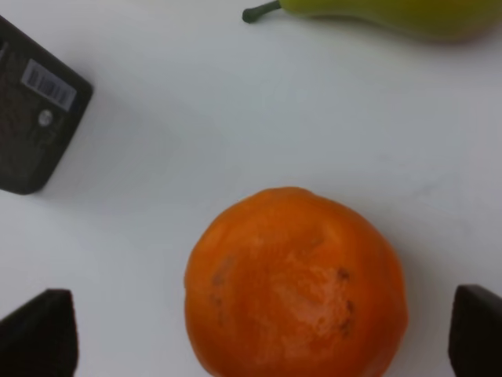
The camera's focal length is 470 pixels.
What translation, sideways and vertical only, points the jaws at the pear at (400, 14)?
Answer:
Approximately 46 mm to the right and 68 mm up.
How much left-right adjustment before the fingers are lined up with the orange at (297, 283)?
Answer:
I'd say 9 mm to the right.
how far do I still have to push forward to be even with the pear at (400, 14)
Answer:
That'd be 73 mm.
Robot, how far forward along the gripper's pointing direction is the orange at (297, 283) from your fingertips?
Answer:
Still 17 mm.
